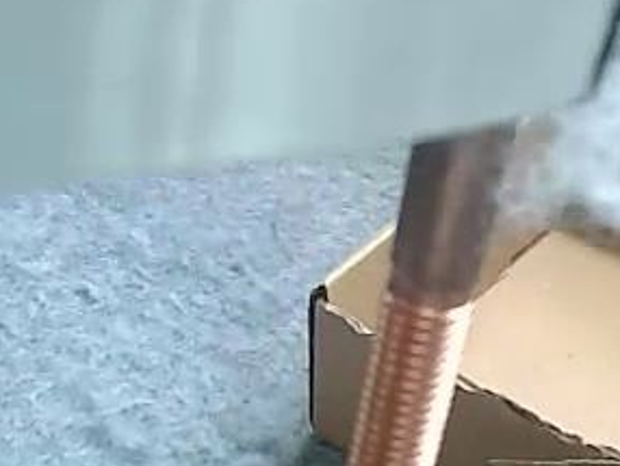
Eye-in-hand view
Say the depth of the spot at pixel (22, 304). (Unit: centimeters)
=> Roughly 31.5 cm
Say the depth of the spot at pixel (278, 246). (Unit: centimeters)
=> Roughly 34.5 cm
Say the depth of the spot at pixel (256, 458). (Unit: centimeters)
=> Roughly 26.4 cm
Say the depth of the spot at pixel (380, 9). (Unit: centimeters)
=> Roughly 5.8 cm
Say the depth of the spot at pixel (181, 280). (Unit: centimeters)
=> Roughly 32.7 cm
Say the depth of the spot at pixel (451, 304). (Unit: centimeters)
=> Roughly 9.9 cm
